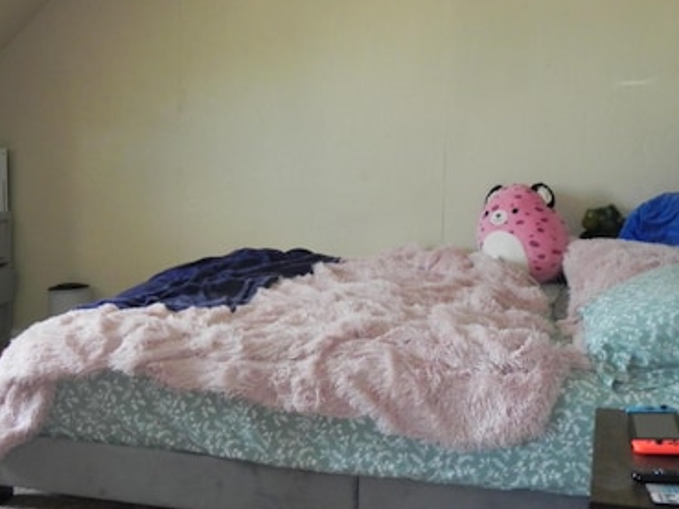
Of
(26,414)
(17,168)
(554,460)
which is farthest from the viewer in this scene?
(17,168)

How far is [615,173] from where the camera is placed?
12.8 ft

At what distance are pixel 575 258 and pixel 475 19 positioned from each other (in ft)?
4.28

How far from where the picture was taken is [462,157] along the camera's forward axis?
4.11 meters

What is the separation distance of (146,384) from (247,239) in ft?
6.73

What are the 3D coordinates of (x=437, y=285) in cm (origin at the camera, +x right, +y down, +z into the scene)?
(35, 11, 320)

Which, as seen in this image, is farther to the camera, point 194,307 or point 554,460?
point 194,307

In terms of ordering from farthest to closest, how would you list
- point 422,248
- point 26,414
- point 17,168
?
point 17,168
point 422,248
point 26,414

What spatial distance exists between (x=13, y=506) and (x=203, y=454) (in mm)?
677

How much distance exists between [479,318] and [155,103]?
2448mm

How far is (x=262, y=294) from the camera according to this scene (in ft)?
10.3

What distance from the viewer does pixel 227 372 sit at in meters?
2.42

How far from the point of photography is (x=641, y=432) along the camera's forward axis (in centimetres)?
166

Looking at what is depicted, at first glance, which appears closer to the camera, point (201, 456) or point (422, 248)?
point (201, 456)

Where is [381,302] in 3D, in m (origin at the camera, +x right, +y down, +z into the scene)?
(0.14, 0.16, 2.94)

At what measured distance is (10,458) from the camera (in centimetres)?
267

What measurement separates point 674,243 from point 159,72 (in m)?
2.60

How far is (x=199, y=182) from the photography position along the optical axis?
4.54 meters

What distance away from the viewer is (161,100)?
4522mm

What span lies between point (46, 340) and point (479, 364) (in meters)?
1.22

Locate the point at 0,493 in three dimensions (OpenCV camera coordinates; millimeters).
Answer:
(-988, 700, 2781)

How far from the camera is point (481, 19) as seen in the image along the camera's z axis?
3999 mm

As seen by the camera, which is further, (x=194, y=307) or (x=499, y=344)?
(x=194, y=307)
